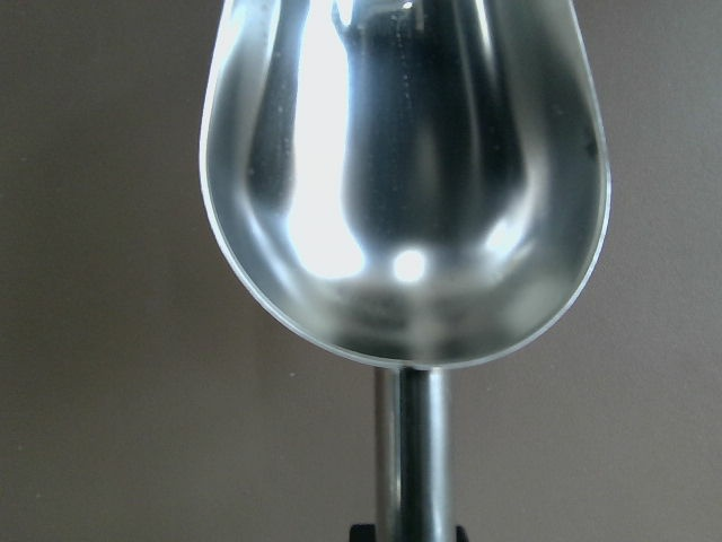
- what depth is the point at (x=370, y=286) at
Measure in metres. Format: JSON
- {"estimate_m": 0.138}
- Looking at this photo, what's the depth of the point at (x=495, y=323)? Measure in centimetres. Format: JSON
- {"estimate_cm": 13.9}
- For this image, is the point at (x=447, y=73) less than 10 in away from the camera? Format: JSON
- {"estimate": true}
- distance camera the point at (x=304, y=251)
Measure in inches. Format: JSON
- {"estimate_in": 5.5}
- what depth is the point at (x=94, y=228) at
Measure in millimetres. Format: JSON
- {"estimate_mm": 206}
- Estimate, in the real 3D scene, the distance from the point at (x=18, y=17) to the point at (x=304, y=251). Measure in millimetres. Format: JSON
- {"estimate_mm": 165}
